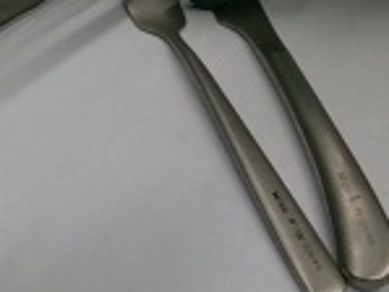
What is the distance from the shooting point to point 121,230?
0.547ft

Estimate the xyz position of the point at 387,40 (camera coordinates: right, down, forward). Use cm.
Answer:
(8.7, -4.7, 25.9)

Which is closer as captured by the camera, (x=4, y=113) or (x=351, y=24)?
(x=4, y=113)

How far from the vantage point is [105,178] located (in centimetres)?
18.1

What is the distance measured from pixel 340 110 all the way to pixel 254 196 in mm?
61

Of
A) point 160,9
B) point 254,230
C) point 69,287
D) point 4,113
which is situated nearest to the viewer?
point 69,287

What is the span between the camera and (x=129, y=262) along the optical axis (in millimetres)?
159

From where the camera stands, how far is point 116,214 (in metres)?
0.17

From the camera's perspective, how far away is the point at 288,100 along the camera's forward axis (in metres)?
0.21

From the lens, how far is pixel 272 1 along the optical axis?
272mm

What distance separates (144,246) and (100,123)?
0.180 ft

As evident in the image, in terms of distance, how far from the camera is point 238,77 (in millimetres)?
227

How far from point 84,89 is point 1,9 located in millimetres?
50

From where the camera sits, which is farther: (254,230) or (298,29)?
(298,29)

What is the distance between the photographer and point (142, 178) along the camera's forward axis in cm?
18.3

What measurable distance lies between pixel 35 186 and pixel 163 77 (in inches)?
2.80

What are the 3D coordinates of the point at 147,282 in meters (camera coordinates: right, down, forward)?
(-0.013, 0.038, 0.155)

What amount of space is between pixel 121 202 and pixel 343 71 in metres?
0.12

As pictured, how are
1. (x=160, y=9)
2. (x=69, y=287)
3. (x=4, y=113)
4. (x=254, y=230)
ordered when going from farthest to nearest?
1. (x=160, y=9)
2. (x=4, y=113)
3. (x=254, y=230)
4. (x=69, y=287)

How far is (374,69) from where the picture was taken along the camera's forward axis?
24.1cm

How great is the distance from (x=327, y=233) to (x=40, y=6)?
0.16m

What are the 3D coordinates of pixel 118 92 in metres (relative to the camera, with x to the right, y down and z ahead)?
(-0.028, -0.019, 0.212)

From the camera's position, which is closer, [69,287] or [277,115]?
[69,287]
